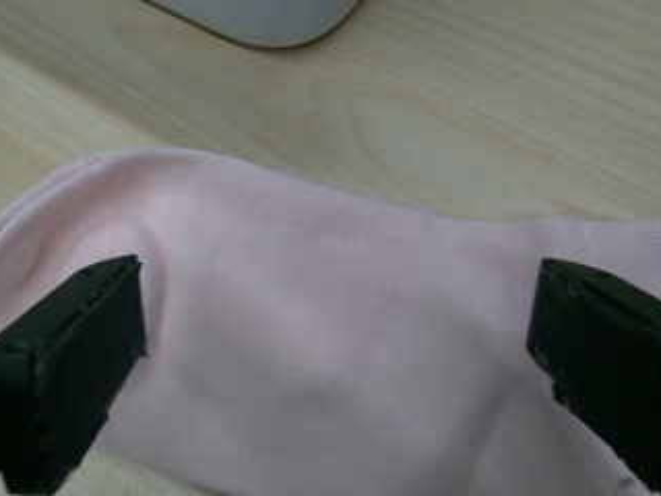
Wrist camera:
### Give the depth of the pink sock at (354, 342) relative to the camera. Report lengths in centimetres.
approximately 11.9cm

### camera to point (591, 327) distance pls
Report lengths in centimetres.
approximately 7.7cm

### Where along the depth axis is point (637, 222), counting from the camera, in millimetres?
approximately 134mm

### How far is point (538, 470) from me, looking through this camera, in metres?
approximately 0.111m

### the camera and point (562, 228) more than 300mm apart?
no

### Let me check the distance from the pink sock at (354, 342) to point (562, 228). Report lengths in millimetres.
approximately 68mm

